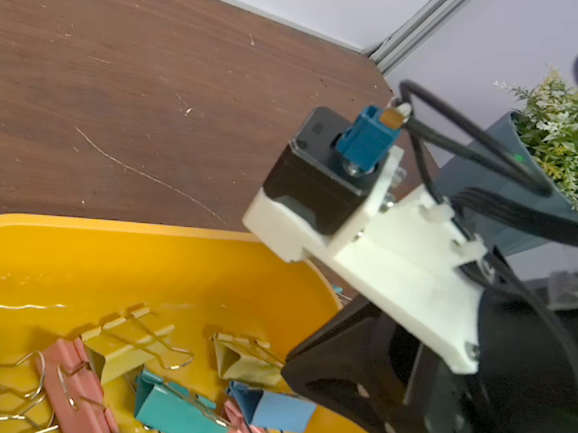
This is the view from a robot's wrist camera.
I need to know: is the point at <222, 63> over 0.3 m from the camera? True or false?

true

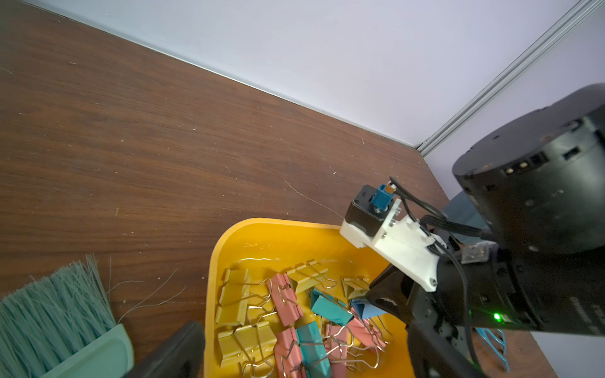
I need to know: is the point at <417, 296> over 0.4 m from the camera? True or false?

false

